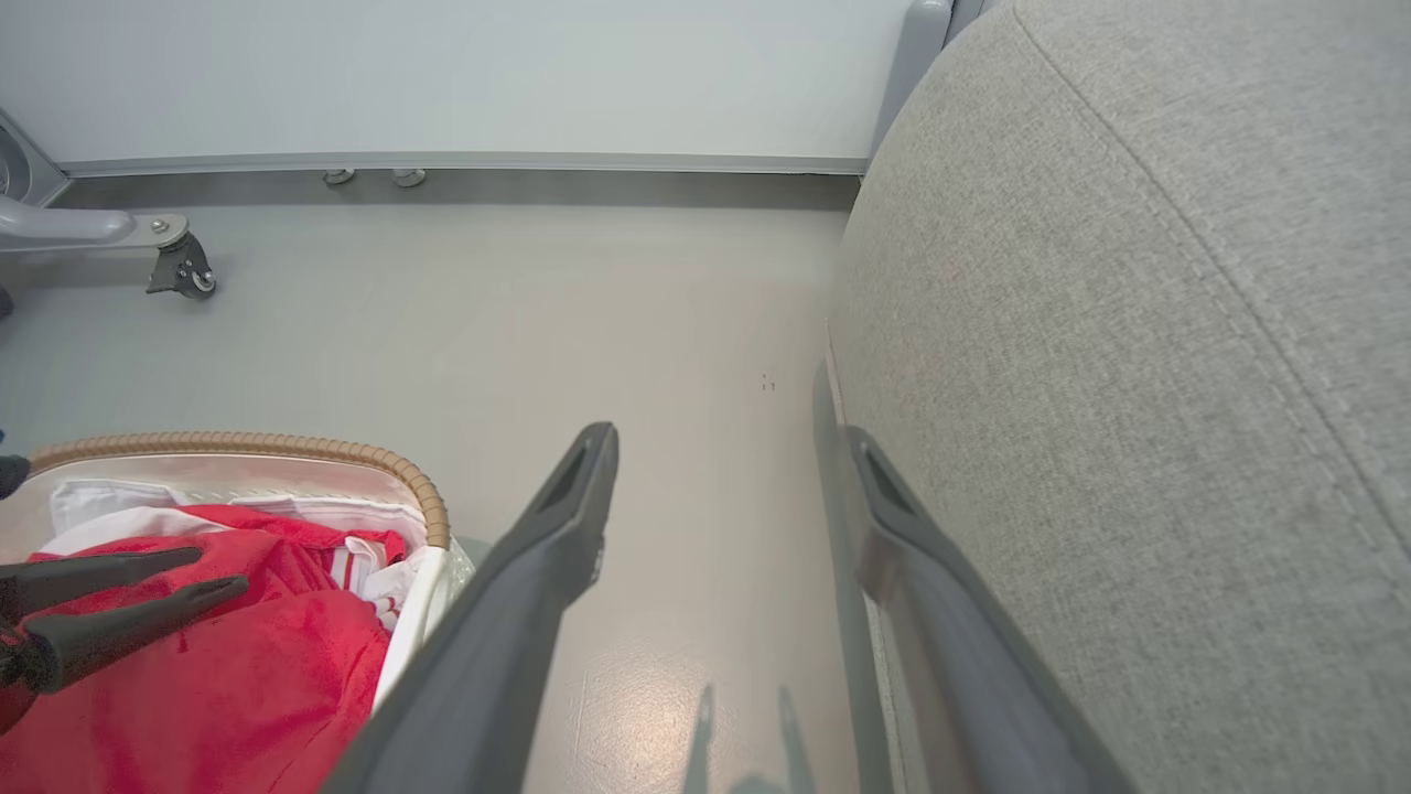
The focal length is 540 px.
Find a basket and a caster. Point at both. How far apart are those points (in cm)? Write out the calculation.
Basket: pixel (227, 467), depth ≈ 30.9 cm
Caster: pixel (183, 277), depth ≈ 52.4 cm
Gap in the image plane ≈ 29.2 cm
Depth gap = 52.4 - 30.9 = 21.5 cm
Total distance = sqrt(gap in the image plane^2 + depth gap^2) = sqrt(29.2^2 + 21.5^2) = 36.3 cm
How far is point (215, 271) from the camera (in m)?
0.58
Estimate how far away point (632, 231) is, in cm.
62.8
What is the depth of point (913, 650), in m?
0.07
